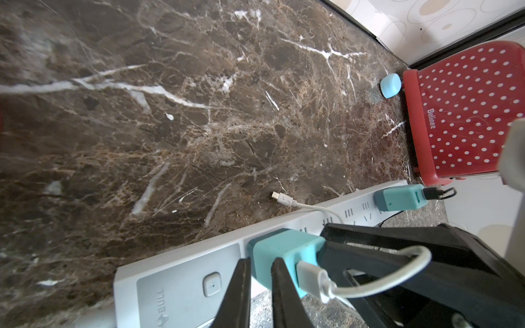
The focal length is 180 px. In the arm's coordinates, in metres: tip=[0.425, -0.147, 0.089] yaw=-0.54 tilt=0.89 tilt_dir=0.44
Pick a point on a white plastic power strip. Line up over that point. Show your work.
White plastic power strip: at (161, 298)
Spot straight below the gripper: (225, 252)
Offset right in the image ≈ -0.038 m
Offset up in the image ≈ -0.020 m
Image right, in the arm's axes = (cos(yaw), sin(yaw)) = (cos(-0.54), sin(-0.54)) = (0.858, -0.514)
Image up, in the arm's axes = (-sin(yaw), cos(yaw)) = (0.514, 0.858)
Move = offset right × image right + offset up × image up = -0.038 × (0.858, -0.514) + (-0.020) × (0.514, 0.858) = (-0.043, 0.002) m
Goal = tip + move = (0.425, -0.147) + (-0.043, 0.002) = (0.382, -0.145) m
Length of the move = √((-0.043)² + 0.002²) = 0.043 m
Already lined up (within 0.02 m)? 0.043 ≥ 0.02, so no
